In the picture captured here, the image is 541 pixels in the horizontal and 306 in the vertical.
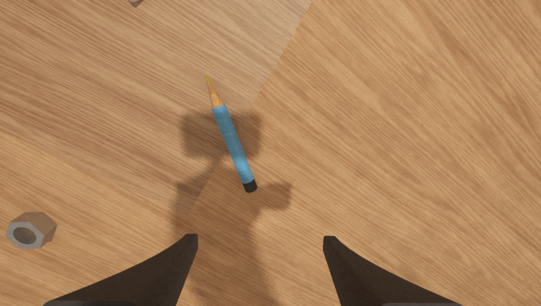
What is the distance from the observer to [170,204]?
25.2 cm

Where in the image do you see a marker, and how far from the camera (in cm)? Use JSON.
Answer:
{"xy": [231, 139], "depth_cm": 21.7}

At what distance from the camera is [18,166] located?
0.231m

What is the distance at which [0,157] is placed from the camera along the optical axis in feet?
0.745

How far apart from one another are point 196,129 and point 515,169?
331mm

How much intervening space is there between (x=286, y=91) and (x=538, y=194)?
305 millimetres

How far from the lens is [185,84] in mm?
211

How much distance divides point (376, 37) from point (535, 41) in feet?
0.467

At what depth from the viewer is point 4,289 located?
11.13 inches

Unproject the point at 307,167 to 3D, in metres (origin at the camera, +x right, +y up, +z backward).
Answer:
(0.037, -0.015, -0.245)

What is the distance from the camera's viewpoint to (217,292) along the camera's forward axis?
29.9 centimetres

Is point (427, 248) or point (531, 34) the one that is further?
point (427, 248)

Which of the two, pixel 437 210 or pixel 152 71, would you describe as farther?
pixel 437 210

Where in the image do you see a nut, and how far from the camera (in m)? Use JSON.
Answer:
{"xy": [27, 236], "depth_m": 0.249}

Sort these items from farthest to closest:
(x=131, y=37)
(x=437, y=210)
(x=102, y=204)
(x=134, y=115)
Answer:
1. (x=437, y=210)
2. (x=102, y=204)
3. (x=134, y=115)
4. (x=131, y=37)

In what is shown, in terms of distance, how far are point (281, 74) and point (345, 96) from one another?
0.203 ft

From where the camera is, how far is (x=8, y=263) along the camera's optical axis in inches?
10.63

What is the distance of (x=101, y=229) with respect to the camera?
260 millimetres

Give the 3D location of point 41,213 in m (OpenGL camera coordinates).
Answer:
(-0.234, -0.061, -0.247)
